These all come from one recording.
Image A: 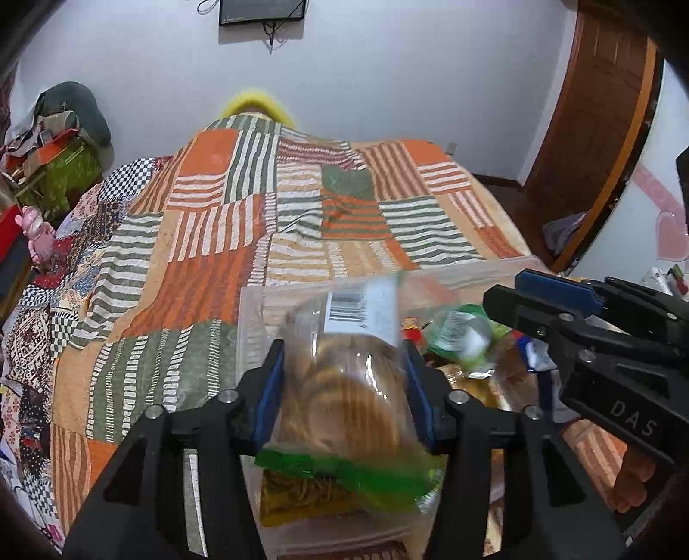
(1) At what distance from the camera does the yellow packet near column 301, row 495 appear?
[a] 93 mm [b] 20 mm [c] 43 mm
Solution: a
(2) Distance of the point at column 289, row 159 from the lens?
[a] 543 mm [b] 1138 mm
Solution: a
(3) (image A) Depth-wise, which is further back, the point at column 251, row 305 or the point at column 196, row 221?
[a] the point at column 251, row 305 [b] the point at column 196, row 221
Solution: b
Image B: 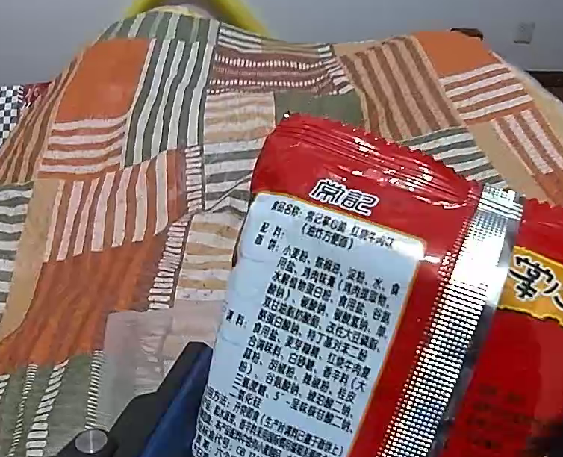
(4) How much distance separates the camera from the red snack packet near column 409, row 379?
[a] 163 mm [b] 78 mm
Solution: b
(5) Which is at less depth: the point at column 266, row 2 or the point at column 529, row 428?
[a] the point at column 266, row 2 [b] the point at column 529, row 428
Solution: b
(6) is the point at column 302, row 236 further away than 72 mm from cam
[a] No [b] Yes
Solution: b
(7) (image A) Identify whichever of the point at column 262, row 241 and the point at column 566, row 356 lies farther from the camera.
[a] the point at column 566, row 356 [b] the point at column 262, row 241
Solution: b
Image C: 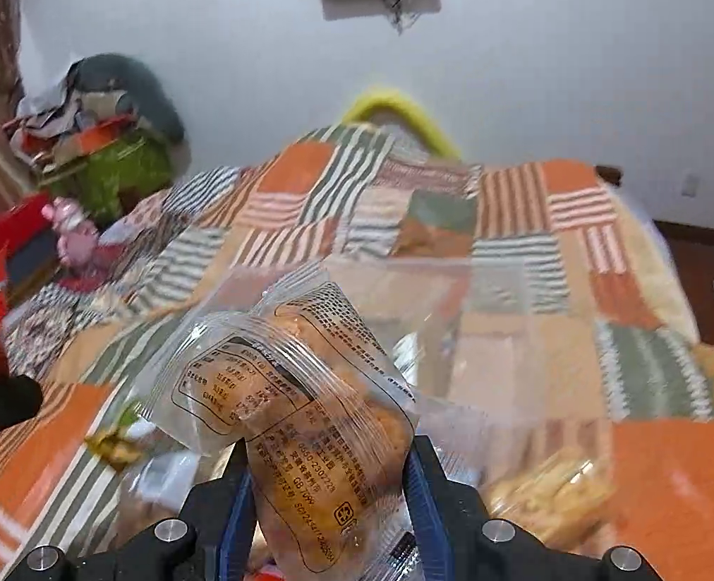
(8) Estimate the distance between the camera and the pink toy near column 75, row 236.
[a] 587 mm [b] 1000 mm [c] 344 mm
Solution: b
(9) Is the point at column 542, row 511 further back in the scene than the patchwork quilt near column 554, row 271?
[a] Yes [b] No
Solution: b
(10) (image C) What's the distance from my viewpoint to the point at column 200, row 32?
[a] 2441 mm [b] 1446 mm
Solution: b
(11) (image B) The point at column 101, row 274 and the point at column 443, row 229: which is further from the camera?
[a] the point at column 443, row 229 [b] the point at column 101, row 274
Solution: b
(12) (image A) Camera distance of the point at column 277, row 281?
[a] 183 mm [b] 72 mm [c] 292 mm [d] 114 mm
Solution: c
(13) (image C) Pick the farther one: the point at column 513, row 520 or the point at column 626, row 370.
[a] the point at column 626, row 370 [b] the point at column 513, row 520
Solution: a
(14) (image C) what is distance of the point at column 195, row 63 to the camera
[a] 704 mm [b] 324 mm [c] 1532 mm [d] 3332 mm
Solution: c
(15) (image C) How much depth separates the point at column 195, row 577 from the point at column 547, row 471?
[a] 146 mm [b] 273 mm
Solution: a
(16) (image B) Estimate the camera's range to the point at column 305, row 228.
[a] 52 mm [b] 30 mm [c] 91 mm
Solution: c
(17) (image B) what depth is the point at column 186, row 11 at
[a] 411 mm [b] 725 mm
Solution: b
